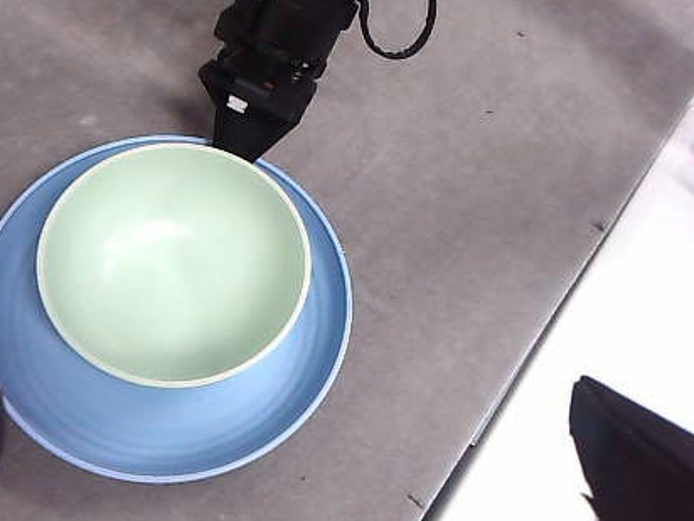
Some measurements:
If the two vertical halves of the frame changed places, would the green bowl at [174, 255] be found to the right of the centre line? Yes.
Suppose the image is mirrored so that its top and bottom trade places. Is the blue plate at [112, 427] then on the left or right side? Left.
